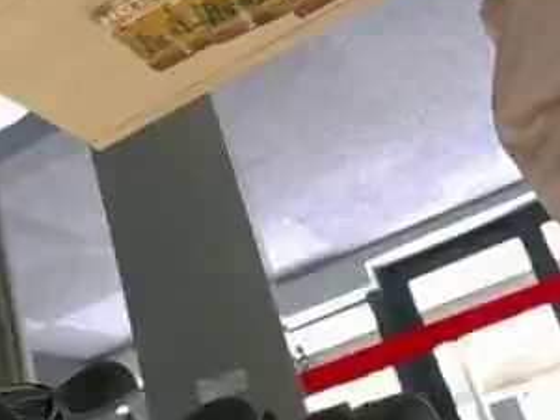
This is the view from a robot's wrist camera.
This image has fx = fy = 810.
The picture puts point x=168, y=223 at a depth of 1.13 m.
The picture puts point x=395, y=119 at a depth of 2.39 m.
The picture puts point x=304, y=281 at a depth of 3.43 m.
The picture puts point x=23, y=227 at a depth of 2.22 m.
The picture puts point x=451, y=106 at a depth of 2.43 m.
